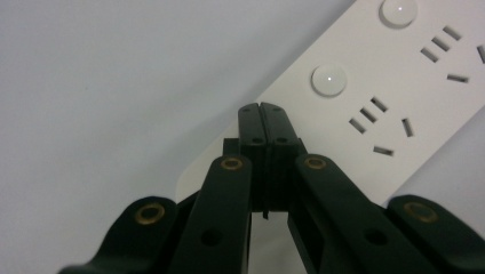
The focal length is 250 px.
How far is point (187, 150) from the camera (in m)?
0.145
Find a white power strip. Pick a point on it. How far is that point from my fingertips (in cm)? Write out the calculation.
Where the fingertips would meet: pixel (253, 126), depth ≈ 10.8 cm
White power strip: pixel (379, 93), depth ≈ 10.5 cm
Forward = object depth - fingertip depth = 10.5 - 10.8 = -0.3 cm
Right of the fingertips ≈ 5.3 cm
Down from the fingertips ≈ -1.4 cm
Distance = √(forward² + right² + down²) = √((-0.3)² + 5.3² + (-1.4)²) = 5.5 cm
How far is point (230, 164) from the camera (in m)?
0.076
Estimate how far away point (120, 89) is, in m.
0.158
